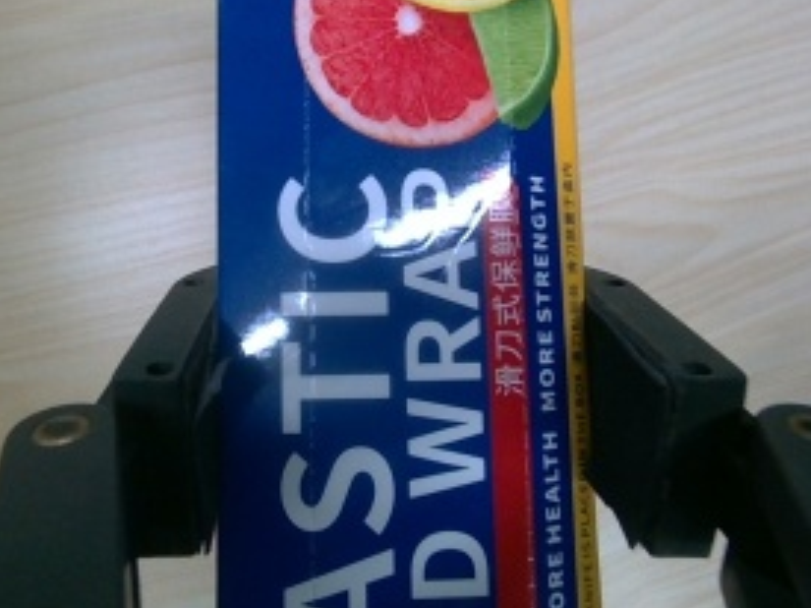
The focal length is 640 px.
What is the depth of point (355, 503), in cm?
8.3
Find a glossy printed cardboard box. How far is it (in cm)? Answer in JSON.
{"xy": [408, 503], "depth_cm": 8.4}
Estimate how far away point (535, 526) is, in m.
0.084
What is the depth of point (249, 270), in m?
0.087
